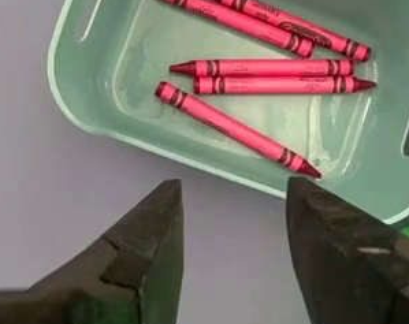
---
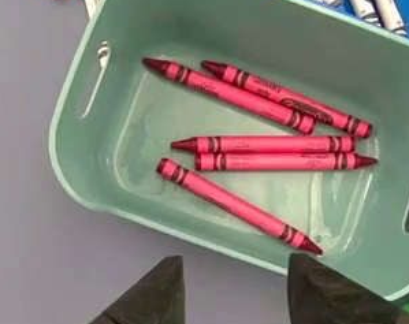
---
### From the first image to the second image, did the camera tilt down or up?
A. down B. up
B

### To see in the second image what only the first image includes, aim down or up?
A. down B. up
A

